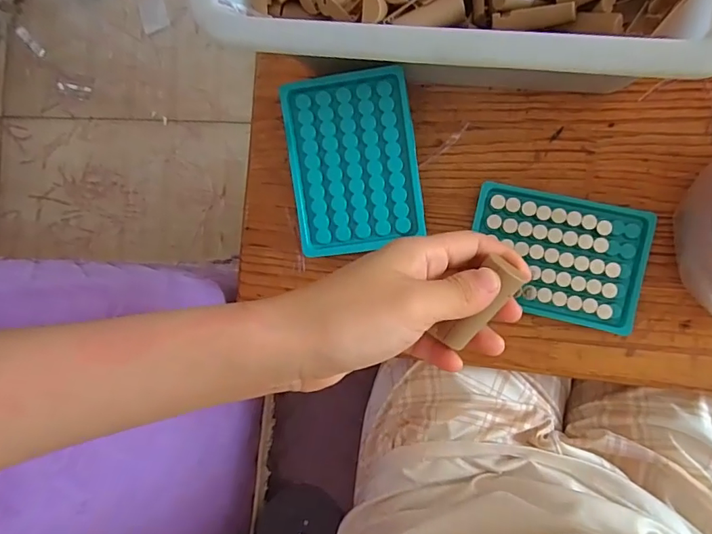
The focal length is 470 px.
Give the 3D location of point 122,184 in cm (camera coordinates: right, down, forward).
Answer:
(-49.4, -17.6, 105.7)

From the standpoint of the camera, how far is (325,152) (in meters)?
0.364

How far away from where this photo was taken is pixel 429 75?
379 millimetres

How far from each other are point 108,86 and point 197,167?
239 mm

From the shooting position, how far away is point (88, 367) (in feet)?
0.625

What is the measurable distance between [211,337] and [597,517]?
1.008ft

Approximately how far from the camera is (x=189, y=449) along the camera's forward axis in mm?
405

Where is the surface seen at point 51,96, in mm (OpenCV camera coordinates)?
(-642, -363, 1066)

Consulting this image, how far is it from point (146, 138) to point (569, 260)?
93.8 cm

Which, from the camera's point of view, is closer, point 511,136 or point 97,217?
point 511,136

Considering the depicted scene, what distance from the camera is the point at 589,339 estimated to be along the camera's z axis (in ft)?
1.178

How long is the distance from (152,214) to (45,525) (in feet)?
2.725

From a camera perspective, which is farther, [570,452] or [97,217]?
[97,217]

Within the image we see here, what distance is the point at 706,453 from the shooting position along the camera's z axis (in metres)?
0.341

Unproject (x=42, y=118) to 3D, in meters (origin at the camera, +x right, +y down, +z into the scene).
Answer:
(-0.666, -0.319, 1.073)

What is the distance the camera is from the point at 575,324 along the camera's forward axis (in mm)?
359

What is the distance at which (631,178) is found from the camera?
35.1 cm

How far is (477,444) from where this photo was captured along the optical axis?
378mm

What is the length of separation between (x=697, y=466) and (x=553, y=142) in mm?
271

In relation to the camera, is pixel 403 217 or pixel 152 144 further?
pixel 152 144

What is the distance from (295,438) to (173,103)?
2.580ft
